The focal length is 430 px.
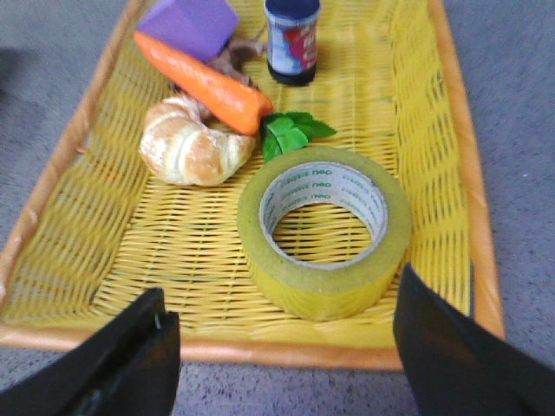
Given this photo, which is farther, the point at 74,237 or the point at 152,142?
the point at 152,142

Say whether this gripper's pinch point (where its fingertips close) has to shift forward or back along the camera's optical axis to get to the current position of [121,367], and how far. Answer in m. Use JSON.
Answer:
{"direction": "back", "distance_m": 0.033}

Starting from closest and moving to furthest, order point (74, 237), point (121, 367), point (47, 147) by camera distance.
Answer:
1. point (121, 367)
2. point (74, 237)
3. point (47, 147)

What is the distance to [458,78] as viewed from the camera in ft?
1.03

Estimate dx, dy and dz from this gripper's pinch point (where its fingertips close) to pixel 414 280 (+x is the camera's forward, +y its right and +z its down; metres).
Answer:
(-0.006, 0.033, -0.011)

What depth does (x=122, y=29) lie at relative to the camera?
40.3 centimetres

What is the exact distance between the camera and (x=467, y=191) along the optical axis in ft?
0.85

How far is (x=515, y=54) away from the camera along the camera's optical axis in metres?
0.43

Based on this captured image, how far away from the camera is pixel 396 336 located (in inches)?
4.50

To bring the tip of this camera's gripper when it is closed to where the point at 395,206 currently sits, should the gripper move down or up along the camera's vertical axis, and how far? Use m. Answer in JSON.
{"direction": "up", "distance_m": 0.026}

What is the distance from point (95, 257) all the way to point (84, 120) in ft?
0.37

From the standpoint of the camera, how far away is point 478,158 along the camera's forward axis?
27.1cm

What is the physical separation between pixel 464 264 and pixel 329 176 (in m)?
0.11

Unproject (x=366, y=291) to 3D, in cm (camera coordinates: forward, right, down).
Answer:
(25.1, 5.4, 5.5)

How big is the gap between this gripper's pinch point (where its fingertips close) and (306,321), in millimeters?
159

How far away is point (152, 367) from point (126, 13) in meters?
0.40

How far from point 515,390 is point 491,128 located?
0.36 m

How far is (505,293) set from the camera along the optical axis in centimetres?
29.3

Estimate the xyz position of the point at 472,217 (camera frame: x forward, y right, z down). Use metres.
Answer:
(0.248, 0.114, 0.012)

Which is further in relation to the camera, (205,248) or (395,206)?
(205,248)

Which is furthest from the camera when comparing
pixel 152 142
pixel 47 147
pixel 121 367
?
pixel 47 147

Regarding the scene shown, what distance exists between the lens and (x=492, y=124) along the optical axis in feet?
1.25

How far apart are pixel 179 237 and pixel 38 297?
0.338 feet

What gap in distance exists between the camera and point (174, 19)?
38.9 centimetres

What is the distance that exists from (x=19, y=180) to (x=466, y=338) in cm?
41.4

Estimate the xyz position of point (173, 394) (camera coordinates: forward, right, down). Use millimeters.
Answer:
(115, -27, 53)

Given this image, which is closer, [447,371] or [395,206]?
[447,371]
